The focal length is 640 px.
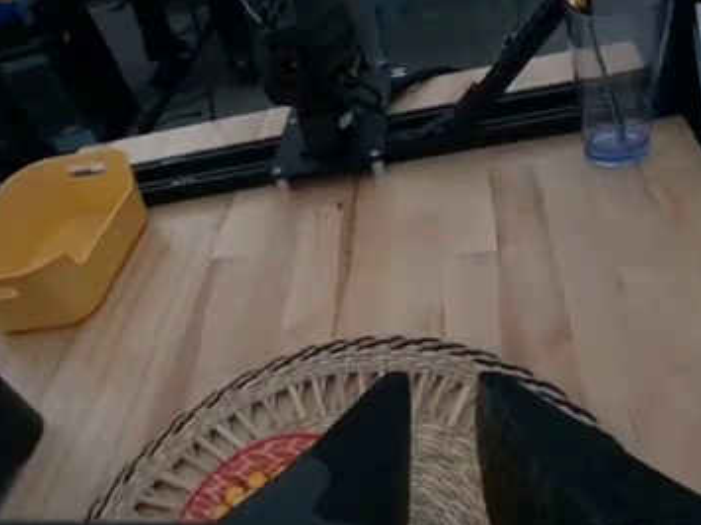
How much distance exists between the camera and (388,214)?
0.64 metres

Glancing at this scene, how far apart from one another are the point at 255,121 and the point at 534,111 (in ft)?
1.20

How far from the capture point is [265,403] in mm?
485

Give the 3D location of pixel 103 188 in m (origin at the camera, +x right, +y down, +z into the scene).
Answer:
(-0.277, -0.083, 0.746)

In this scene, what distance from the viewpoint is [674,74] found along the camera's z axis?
0.62 meters

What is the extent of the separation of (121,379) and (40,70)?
2.74 m

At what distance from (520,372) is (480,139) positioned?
1.064ft

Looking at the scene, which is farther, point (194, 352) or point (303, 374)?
point (194, 352)

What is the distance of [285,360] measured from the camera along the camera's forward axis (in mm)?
511

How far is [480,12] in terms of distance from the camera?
325.3 centimetres

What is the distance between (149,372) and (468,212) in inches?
12.76

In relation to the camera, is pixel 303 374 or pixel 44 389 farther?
pixel 44 389

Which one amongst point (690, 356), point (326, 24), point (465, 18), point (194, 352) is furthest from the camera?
point (465, 18)

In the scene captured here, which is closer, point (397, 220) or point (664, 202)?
point (664, 202)

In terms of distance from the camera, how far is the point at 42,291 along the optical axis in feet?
1.98

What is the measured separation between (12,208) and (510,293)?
544mm

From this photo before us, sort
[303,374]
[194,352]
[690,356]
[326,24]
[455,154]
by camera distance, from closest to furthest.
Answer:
1. [690,356]
2. [303,374]
3. [194,352]
4. [326,24]
5. [455,154]

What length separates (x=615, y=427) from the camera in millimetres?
394

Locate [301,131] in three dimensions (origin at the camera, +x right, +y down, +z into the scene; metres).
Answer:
(-0.052, -0.141, 0.705)

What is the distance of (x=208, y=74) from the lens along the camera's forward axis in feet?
11.55

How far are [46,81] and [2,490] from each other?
2.81 metres

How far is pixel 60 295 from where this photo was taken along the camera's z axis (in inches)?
24.06

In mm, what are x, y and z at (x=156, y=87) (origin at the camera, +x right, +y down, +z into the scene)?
(-998, -904, 3445)
